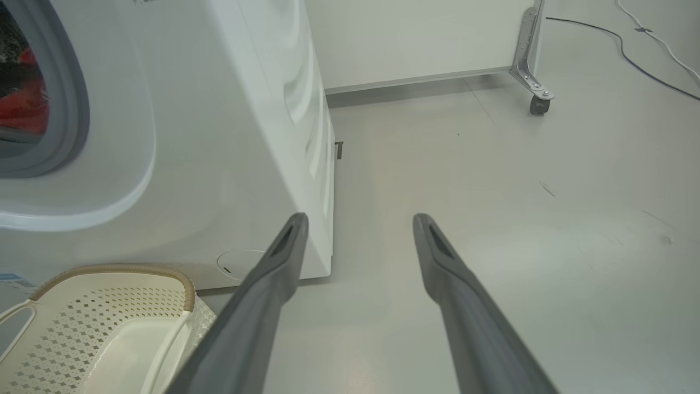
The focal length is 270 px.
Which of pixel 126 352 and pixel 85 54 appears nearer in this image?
pixel 85 54

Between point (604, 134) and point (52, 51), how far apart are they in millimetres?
930

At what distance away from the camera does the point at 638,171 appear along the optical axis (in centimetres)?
52.6

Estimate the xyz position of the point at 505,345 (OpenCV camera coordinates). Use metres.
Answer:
(0.033, 0.032, 0.056)

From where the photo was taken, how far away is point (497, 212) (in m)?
0.507

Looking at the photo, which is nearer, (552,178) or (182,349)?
(182,349)

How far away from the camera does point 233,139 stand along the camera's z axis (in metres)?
0.233

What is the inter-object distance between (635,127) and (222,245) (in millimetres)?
922

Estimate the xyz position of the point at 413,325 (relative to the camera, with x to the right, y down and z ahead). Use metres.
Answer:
(0.093, 0.187, 0.383)

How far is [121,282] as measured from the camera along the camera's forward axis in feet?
1.223

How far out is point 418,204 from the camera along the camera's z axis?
543 mm

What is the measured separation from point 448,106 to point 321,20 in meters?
0.414

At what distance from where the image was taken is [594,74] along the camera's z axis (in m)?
0.806

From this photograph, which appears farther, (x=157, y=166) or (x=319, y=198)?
(x=319, y=198)

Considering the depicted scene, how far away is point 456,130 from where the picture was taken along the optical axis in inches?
27.51

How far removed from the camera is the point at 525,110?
2.376ft

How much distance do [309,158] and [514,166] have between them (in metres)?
0.460

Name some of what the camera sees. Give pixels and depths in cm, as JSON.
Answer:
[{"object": "caster", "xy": [538, 104], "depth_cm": 68.1}, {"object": "white washing machine", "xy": [235, 137], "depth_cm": 23.2}]
